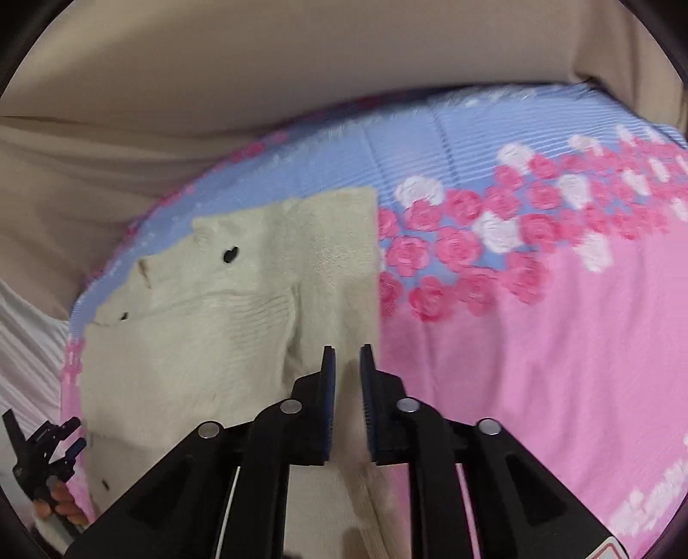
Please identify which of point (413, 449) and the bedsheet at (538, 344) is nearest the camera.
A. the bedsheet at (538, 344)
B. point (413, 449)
B. point (413, 449)
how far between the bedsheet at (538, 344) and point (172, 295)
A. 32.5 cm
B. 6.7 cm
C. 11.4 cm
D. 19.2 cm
A. 32.5 cm
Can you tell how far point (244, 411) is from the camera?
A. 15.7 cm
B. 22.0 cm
A. 15.7 cm
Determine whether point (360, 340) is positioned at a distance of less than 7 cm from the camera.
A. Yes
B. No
B. No
